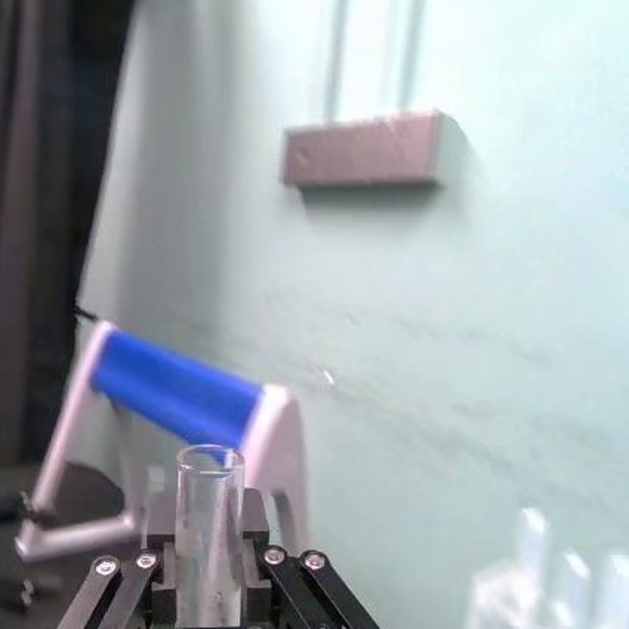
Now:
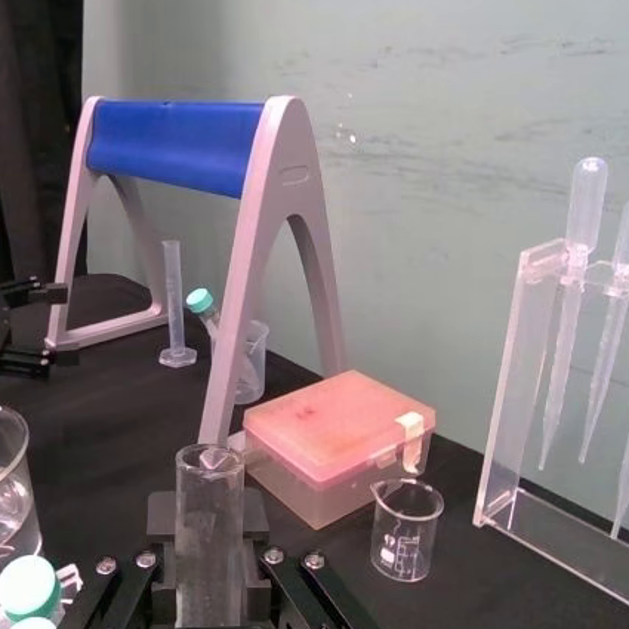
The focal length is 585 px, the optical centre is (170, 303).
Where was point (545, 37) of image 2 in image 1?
[498, 336]
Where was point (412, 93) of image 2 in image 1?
[384, 352]
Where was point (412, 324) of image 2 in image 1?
[372, 565]
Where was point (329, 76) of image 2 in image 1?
[312, 318]
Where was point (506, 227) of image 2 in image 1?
[464, 491]
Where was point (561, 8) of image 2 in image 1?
[510, 316]
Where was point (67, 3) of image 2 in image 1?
[87, 204]
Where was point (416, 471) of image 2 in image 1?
out of view
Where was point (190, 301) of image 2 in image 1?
hidden
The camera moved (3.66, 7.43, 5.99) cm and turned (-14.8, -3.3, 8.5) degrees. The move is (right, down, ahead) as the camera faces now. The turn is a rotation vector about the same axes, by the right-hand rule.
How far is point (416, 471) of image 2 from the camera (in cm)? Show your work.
In image 1: out of view, so can't triangulate
Depth ≈ 42.9 cm
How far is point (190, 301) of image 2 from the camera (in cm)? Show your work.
In image 1: hidden, so can't triangulate
Depth ≈ 52.1 cm
